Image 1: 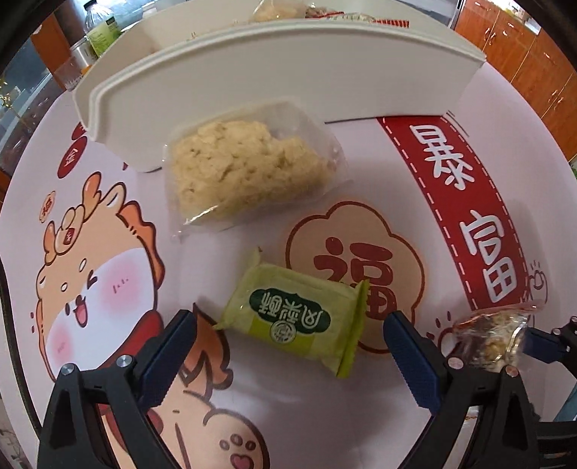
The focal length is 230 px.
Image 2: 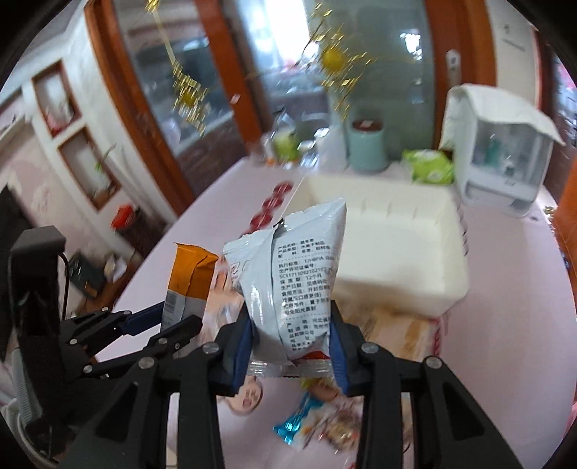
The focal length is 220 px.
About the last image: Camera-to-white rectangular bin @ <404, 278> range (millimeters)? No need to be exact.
348 millimetres from the camera.

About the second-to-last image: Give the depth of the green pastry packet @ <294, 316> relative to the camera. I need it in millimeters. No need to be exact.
Somewhere near 101 millimetres.

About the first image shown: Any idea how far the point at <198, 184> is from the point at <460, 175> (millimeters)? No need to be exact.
My estimate is 195 millimetres.

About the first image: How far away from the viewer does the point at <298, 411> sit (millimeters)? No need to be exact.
I'd estimate 97 millimetres.

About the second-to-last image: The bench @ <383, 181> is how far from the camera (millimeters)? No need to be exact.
It's about 146 millimetres away.

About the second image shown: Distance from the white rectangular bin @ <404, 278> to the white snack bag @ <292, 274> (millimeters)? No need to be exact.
Straight line: 312 millimetres.

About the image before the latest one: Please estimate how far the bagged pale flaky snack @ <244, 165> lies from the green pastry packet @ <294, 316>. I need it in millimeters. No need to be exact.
Straight line: 80 millimetres.

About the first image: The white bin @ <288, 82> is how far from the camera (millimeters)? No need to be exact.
About 116 millimetres from the camera.

